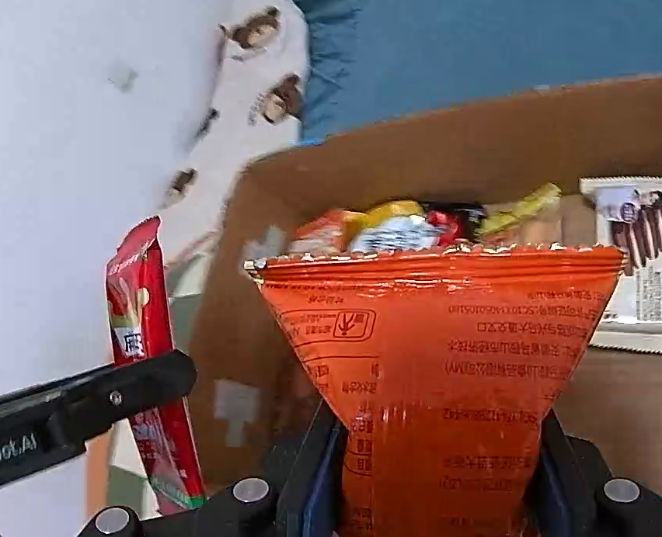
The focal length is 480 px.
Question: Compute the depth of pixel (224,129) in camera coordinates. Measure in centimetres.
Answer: 127.8cm

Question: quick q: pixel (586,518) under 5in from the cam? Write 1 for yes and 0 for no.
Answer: 1

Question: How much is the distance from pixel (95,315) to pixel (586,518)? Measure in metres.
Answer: 1.218m

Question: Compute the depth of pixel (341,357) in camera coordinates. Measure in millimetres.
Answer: 97mm

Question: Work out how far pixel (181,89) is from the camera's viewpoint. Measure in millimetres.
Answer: 1341mm

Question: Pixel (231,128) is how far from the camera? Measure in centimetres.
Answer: 126.6cm

